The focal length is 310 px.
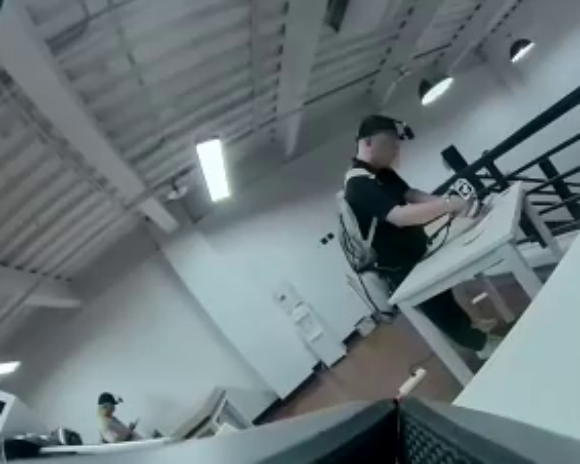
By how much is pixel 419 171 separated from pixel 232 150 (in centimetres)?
268.8

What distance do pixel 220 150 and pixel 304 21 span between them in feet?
4.116

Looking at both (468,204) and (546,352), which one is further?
(468,204)

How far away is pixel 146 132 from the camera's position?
2.835 metres

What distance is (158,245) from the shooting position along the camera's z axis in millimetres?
4223

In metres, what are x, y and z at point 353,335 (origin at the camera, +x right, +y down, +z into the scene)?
(0.817, 1.428, 4.093)

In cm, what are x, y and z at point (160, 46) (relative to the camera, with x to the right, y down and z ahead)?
(-97.8, -127.9, 211.8)

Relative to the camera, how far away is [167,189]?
338.8cm

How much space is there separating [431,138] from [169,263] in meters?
4.289

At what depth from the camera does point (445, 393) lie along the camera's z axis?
1575 millimetres

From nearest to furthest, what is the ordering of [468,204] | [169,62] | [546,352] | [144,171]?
[546,352] < [468,204] < [169,62] < [144,171]

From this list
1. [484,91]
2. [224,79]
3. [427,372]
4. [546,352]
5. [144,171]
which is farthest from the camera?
[484,91]

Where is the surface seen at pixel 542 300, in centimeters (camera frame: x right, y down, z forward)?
(39.4, 11.1, 37.6)

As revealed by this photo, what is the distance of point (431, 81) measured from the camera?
10.644ft

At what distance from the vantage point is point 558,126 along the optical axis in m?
3.754

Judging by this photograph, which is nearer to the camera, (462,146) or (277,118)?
(277,118)

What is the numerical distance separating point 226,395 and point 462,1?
558.5 cm

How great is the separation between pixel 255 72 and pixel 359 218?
210.3cm

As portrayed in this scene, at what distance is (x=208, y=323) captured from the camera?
13.660 feet

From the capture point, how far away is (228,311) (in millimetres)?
4085

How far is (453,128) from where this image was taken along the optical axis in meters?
4.608

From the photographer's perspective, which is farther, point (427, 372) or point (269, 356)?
point (269, 356)

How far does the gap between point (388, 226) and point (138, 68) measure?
2.082 meters
